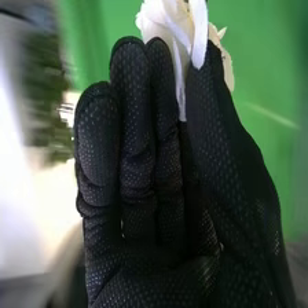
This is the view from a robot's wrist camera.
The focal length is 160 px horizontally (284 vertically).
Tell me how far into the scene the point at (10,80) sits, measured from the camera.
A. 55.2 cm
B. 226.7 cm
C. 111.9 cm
B. 226.7 cm
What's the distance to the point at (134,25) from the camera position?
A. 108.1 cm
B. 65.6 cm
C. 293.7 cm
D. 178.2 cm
A. 108.1 cm
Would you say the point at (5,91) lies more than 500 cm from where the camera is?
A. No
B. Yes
A. No
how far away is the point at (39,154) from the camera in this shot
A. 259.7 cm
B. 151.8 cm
A. 259.7 cm
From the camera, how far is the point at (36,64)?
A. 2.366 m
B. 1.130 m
A. 2.366 m
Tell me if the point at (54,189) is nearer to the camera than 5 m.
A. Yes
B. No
A. Yes
